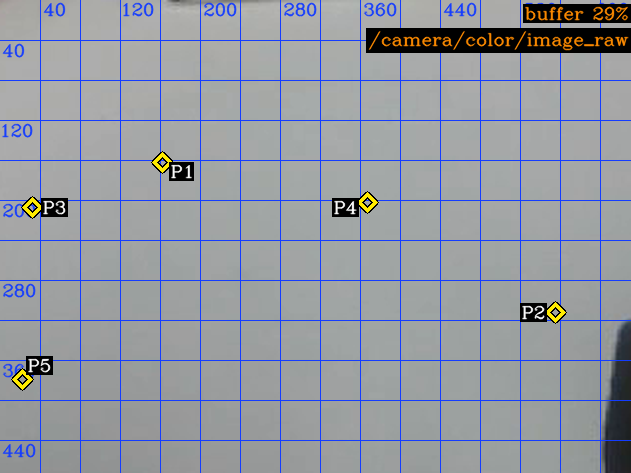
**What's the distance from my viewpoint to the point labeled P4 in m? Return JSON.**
{"answer_m": 0.43}

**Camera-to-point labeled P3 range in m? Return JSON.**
{"answer_m": 0.44}

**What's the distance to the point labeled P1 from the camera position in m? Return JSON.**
{"answer_m": 0.45}

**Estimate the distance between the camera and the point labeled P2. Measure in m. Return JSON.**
{"answer_m": 0.39}

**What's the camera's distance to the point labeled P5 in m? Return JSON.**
{"answer_m": 0.40}

